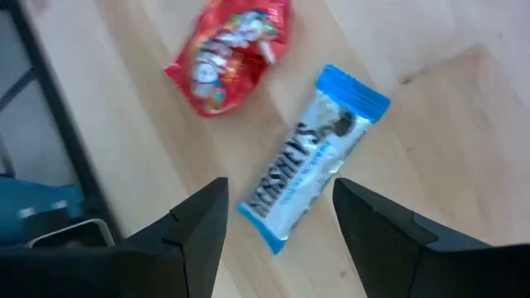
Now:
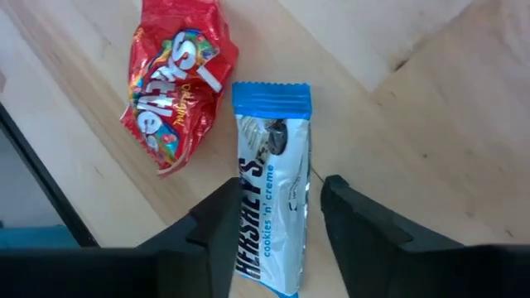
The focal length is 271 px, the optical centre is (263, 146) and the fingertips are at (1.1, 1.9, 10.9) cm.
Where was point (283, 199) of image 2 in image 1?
[320, 169]
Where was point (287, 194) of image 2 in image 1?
[323, 168]
